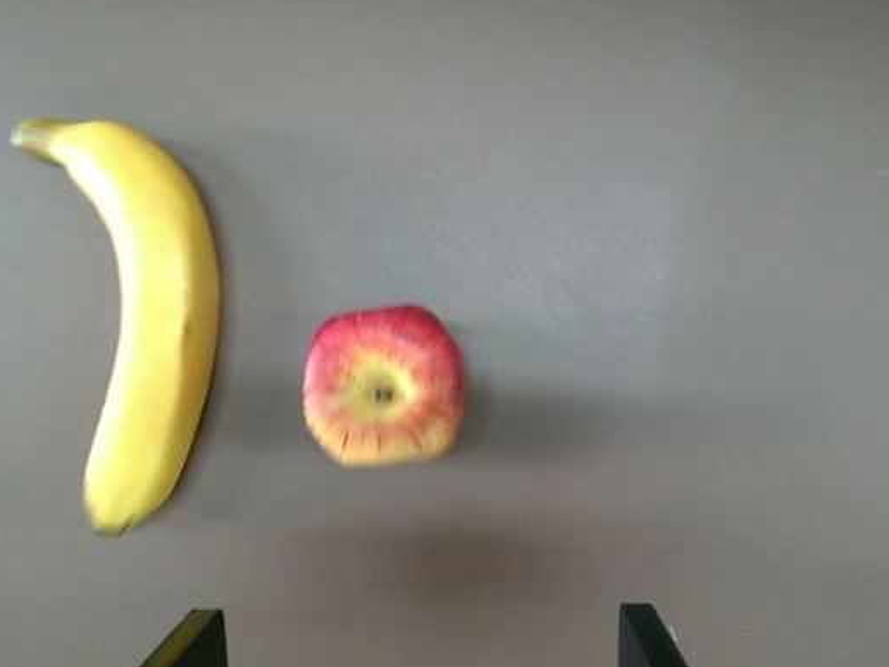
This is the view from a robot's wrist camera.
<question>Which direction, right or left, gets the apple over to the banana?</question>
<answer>Left</answer>
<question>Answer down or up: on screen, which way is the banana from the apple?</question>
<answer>Up</answer>
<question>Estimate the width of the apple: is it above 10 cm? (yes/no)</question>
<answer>No</answer>
